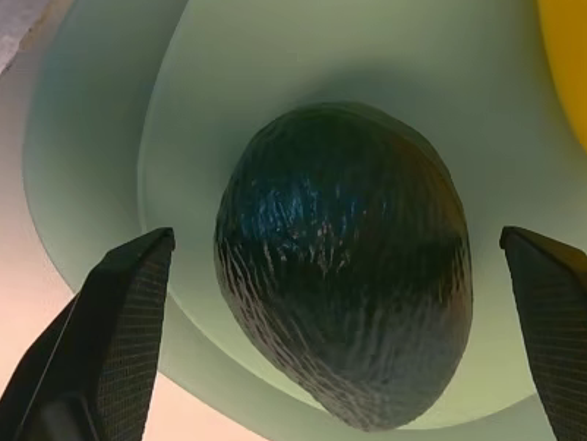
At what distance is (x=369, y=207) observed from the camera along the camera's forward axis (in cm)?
11.0

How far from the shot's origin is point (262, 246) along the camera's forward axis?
0.378 ft

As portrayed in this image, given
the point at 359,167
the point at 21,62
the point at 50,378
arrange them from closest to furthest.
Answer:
the point at 50,378
the point at 359,167
the point at 21,62

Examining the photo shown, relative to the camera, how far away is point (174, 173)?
16.1 cm

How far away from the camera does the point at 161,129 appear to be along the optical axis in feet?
0.514

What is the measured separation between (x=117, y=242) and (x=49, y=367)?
9.4 centimetres

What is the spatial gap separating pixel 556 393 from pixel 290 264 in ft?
0.174

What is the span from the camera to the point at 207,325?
17.6 cm

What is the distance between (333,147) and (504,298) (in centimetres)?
9.6

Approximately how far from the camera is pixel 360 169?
0.366 ft

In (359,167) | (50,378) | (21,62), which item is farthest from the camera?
(21,62)

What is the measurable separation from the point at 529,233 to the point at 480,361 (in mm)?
79

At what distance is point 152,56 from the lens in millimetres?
151

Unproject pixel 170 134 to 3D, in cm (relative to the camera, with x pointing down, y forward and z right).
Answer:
(-2.4, 15.7, -3.4)

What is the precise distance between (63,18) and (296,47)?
60 mm

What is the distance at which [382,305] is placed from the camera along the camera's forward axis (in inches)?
4.51

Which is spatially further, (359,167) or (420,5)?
(420,5)

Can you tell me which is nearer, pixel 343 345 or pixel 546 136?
pixel 343 345

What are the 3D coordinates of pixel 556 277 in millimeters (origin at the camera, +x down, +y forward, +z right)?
(10, 103, 47)

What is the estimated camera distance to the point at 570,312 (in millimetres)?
97

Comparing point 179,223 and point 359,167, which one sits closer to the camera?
point 359,167

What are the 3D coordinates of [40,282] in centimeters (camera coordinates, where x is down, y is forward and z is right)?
(1.8, 17.0, -7.5)
